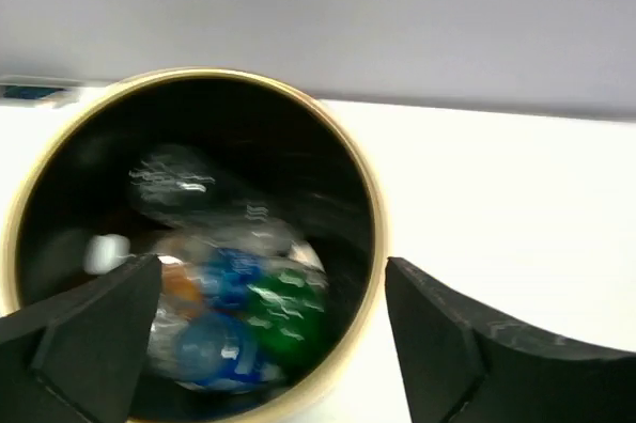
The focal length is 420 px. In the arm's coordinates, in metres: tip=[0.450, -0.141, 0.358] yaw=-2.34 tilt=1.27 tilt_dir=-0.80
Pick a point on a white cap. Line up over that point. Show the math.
White cap: pixel (109, 252)
Going straight down, the gripper lands at: (258, 326)
Error right in the picture ≈ -0.116 m
Error up in the picture ≈ 0.055 m
Picture right, in the arm's axes = (cos(yaw), sin(yaw)) = (cos(-2.34), sin(-2.34)) = (-0.696, -0.718)
Picture up, in the arm's axes = (-sin(yaw), cos(yaw)) = (0.718, -0.696)
Move = error right * picture right + error up * picture up = -0.116 * (-0.696, -0.718) + 0.055 * (0.718, -0.696) = (0.120, 0.045) m
New position = tip + move = (0.450, -0.141) + (0.120, 0.045) = (0.570, -0.096) m
Distance to move = sqrt(0.120^2 + 0.045^2) = 0.128 m
Already lined up (within 0.02 m)? 0.128 >= 0.02, so no
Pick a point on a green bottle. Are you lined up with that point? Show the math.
Green bottle: pixel (292, 306)
Going straight down, the gripper lands at: (258, 326)
Error right in the picture ≈ 0.023 m
Error up in the picture ≈ 0.014 m
Picture right, in the arm's axes = (cos(yaw), sin(yaw)) = (cos(-2.34), sin(-2.34)) = (-0.696, -0.718)
Picture up, in the arm's axes = (-sin(yaw), cos(yaw)) = (0.718, -0.696)
Move = error right * picture right + error up * picture up = 0.023 * (-0.696, -0.718) + 0.014 * (0.718, -0.696) = (-0.006, -0.026) m
New position = tip + move = (0.450, -0.141) + (-0.006, -0.026) = (0.444, -0.167) m
Distance to move = sqrt((-0.006)^2 + (-0.026)^2) = 0.027 m
Lined up (within 0.02 m)? 0.027 >= 0.02, so no
